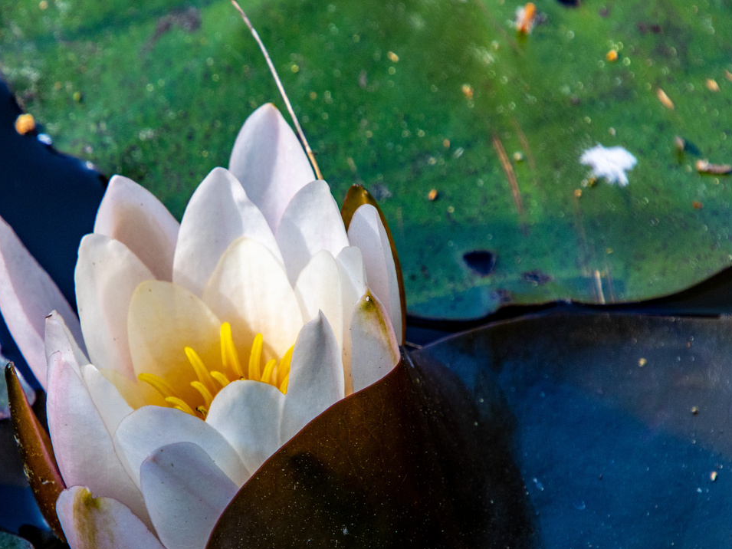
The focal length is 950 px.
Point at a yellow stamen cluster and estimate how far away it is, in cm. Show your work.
Pixel: (225, 373)
Endpoints: (157, 391), (292, 355)
Size in pixels = sqrt((292 - 157)**2 + (391 - 355)**2) = 140 px
True size ~ 3.0 cm
Distance from the camera = focal length * true size / size in pixels = 950 * 3.0 / 140 = 20.4 cm
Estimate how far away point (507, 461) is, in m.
0.20
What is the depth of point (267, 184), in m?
0.22
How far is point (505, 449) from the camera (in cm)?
19.8
